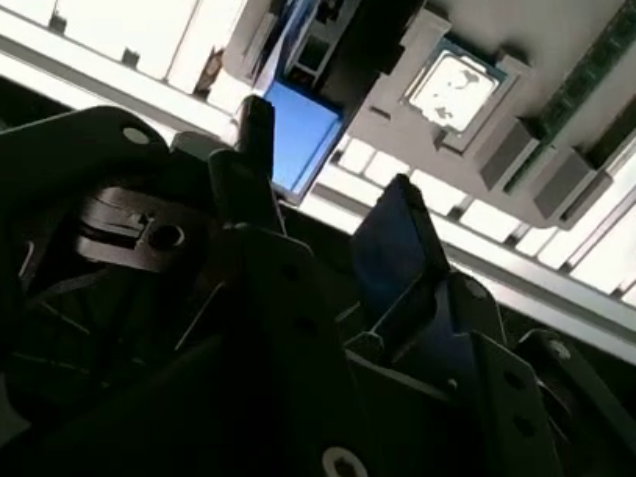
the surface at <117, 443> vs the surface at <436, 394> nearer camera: the surface at <117, 443>
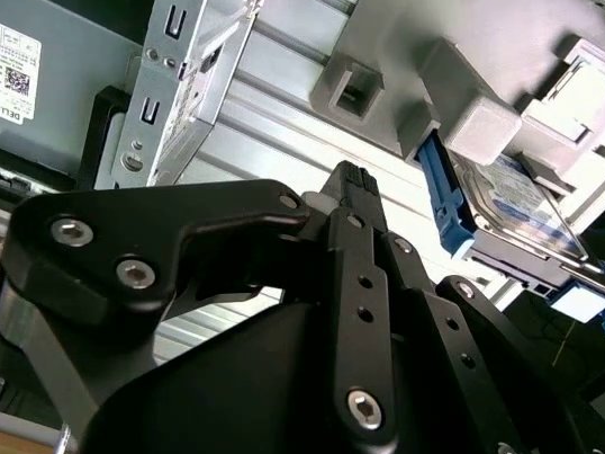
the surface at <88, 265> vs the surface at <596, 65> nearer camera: the surface at <88, 265>
